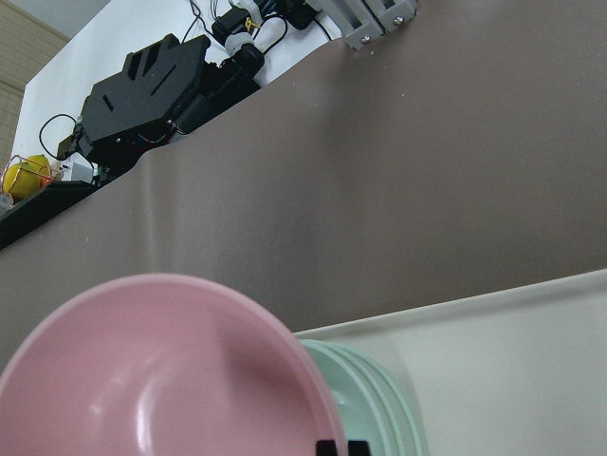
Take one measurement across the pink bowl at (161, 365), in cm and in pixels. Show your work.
Actual size ≈ 12.4 cm
Edges: (9, 365), (314, 365)
Size in the image = 314 − 9 = 305 px
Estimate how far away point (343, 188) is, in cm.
39.1
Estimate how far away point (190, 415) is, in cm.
19.8
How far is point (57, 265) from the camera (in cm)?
68.0
